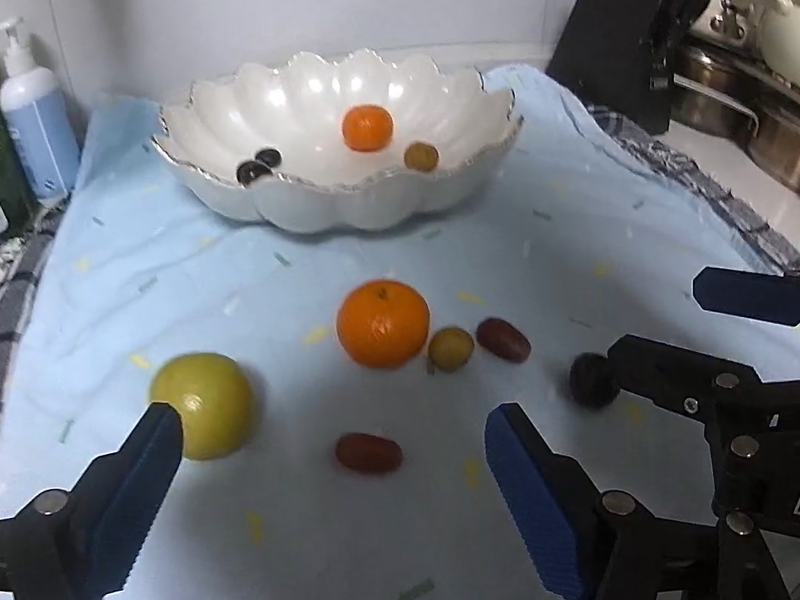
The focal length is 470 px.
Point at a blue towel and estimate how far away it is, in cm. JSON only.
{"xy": [261, 566], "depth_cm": 16.1}
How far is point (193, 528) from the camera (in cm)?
17.3
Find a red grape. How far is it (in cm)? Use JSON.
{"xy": [367, 451], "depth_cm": 19.0}
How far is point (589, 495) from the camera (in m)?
0.07
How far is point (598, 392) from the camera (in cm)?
19.6
